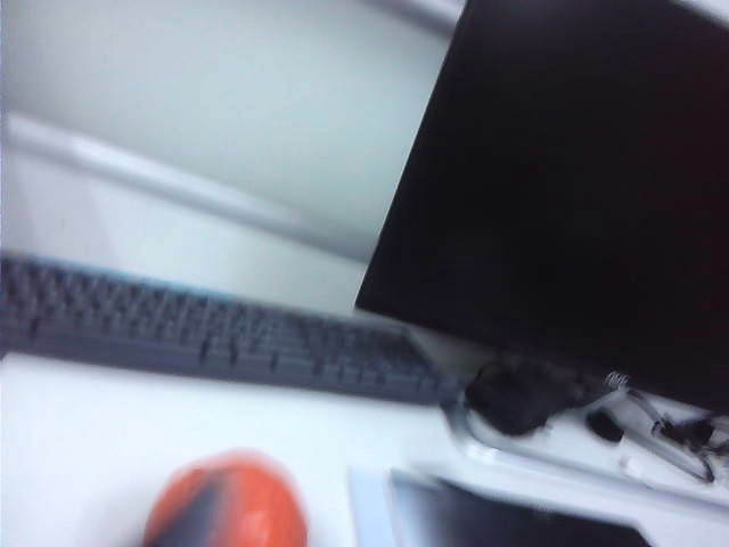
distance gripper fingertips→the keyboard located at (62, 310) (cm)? 38.4 centimetres.
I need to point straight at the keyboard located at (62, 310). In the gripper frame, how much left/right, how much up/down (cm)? 23.4 centimetres left / 13.9 centimetres down.
